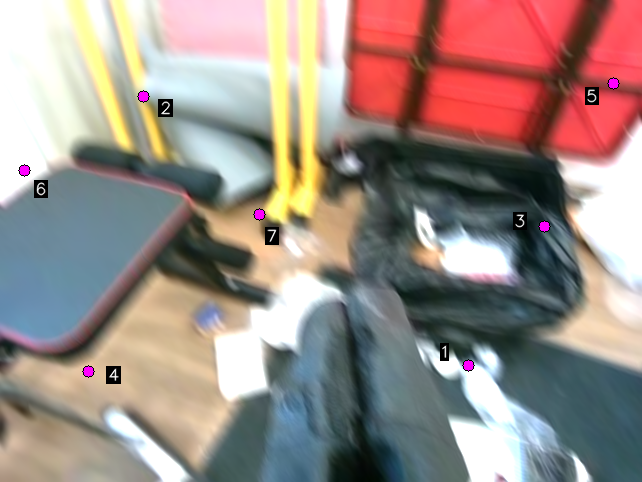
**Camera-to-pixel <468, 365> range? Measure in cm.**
83.2

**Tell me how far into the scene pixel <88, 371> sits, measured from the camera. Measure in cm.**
82.9

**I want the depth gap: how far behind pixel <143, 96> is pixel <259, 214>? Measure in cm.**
15.8

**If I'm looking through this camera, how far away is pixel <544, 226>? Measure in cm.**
85.9

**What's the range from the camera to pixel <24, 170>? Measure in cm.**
91.0

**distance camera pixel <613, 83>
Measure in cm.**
100.1

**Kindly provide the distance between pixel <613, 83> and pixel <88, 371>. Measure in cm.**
138.2

